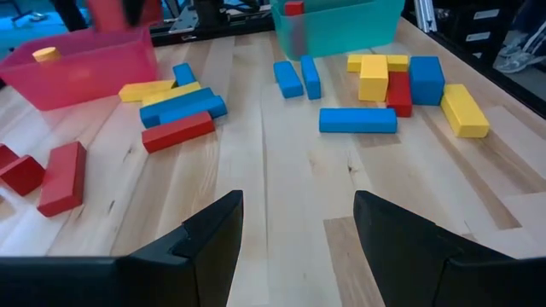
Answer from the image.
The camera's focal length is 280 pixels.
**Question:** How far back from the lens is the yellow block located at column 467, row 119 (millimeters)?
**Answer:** 252 mm.

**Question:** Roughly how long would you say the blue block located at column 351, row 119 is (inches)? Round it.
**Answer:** 3 in.

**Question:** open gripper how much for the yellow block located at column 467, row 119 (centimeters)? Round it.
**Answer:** 3 cm.

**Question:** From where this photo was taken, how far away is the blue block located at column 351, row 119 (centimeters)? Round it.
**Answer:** 27 cm.

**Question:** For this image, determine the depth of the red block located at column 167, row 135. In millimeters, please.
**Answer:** 291 mm.

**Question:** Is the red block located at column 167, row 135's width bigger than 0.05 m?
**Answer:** Nope.

